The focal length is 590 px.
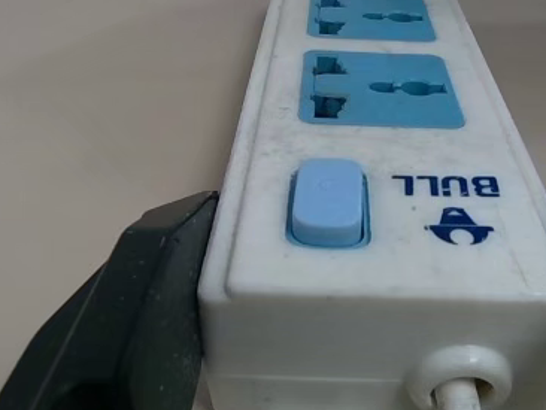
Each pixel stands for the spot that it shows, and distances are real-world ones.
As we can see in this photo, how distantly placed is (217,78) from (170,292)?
0.134m

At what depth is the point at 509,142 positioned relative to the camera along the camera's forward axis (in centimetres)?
10.9

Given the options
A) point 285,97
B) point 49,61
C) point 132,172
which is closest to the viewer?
point 285,97

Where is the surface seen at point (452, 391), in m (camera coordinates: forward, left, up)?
(0.087, -0.027, -0.028)

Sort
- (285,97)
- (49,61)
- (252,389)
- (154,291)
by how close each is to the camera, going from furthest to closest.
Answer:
(49,61) → (285,97) → (252,389) → (154,291)

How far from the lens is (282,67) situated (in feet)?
0.442

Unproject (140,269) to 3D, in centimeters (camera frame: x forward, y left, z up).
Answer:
(7.4, 1.6, -0.8)

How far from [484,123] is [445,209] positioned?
0.100 feet

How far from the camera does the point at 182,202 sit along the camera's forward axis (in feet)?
0.319

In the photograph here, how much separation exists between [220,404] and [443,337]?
0.039 m

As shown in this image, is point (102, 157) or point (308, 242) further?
point (102, 157)

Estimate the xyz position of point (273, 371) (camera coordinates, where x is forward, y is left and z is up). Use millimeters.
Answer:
(93, 0, -26)

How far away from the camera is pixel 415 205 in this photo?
0.312ft

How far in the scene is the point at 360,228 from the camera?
89mm

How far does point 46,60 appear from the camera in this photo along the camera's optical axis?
0.202 metres

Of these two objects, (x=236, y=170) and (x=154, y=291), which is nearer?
(x=154, y=291)

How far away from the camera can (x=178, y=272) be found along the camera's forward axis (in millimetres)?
80

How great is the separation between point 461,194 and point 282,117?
39 millimetres

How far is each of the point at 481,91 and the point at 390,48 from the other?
0.091 feet

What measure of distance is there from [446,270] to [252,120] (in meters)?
0.052

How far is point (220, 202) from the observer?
9.9 centimetres

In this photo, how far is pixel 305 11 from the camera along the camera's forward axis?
0.531ft

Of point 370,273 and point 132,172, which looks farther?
point 132,172
